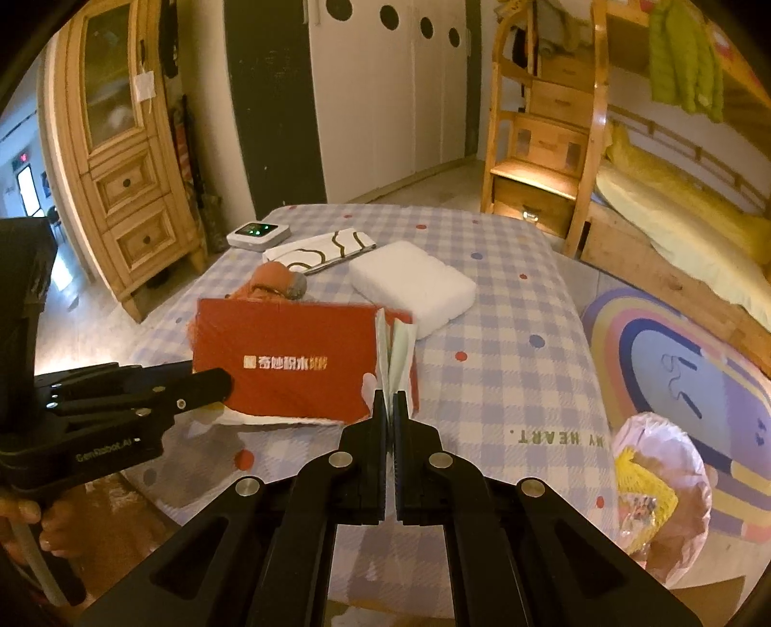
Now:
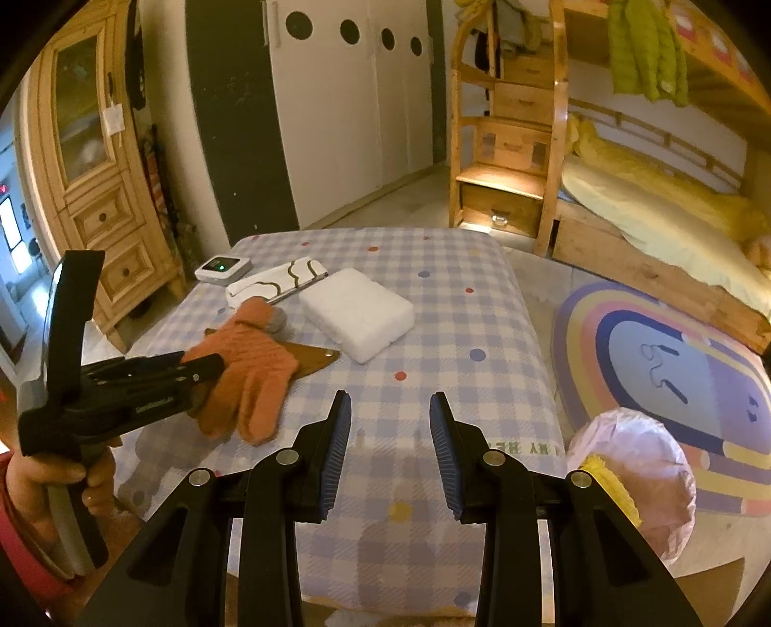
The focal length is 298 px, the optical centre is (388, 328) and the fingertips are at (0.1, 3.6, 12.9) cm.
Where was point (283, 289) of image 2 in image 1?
[328, 258]
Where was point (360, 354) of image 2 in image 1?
[421, 329]
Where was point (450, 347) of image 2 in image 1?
[509, 331]
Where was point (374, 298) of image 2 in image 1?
[435, 273]
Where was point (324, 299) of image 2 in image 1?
[379, 269]
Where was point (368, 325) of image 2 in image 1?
[431, 299]
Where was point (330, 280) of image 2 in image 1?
[384, 251]
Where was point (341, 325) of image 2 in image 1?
[400, 297]
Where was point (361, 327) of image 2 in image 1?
[424, 301]
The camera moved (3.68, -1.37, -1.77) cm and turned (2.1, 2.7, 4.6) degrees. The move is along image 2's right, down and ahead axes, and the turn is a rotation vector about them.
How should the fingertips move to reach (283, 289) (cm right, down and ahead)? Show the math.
In image 1: (328, 258)
Lens distortion: too large to triangulate
Estimated depth ≈ 33.0 cm
Right of the camera ≈ -12.3 cm
Down from the camera ≈ -4.6 cm
Offset = (right, down, depth) - fingertips = (-12.3, -4.6, 33.0) - (0.1, 3.6, 12.9) = (-12.4, -8.2, 20.1) cm
Is that point where the fingertips would close? no
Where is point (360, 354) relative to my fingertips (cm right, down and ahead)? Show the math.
In image 1: (421, 329)
Lens distortion: small
Without the rotation = (421, 329) rotated by (-2.1, -2.7, -4.6) degrees = (407, 338)
Parallax in x = 407 - 360 = 47 px
Pixels from centre = 407 - 388 = 19 px
Depth = (focal length * move right - pixels from centre * move ahead) / parallax = (298 * 3.68 - 19 * (-1.77)) / 47 = (1096.64 - (-33.63)) / 47 = 1130.27 / 47 = 24.0 cm
Right of the camera = (x - centre x) * depth / focal length = (360 - 388) * 24.0 / 298 = -2.3 cm
Down from the camera = (y - centre y) * depth / focal length = (354 - 328) * 24.0 / 298 = 2.1 cm
Offset = (right, down, depth) - fingertips = (-2.3, 2.1, 24.0) - (0.1, 3.6, 12.9) = (-2.4, -1.5, 11.1) cm
Is that point where the fingertips would close? no
